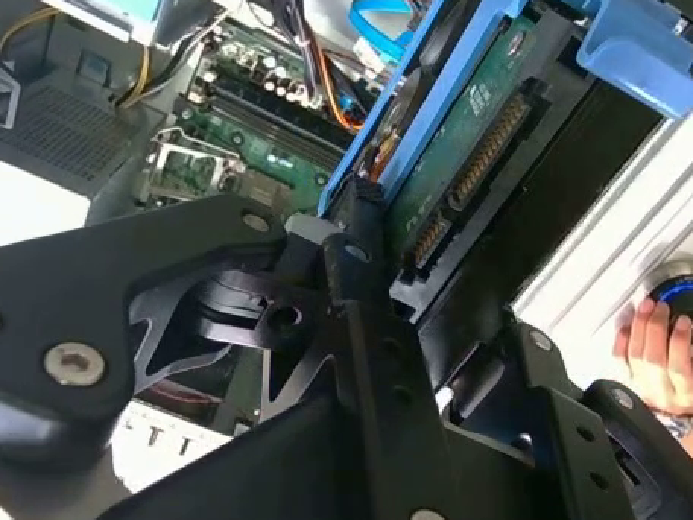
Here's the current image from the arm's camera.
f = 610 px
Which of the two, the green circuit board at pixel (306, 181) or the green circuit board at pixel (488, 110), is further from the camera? The green circuit board at pixel (306, 181), it's more distant.
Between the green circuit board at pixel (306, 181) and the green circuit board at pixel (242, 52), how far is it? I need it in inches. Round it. The distance is about 4 inches.
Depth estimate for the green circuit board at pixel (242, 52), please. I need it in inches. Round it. 18 inches from the camera.
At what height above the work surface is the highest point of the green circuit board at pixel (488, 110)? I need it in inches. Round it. Its top is 14 inches up.
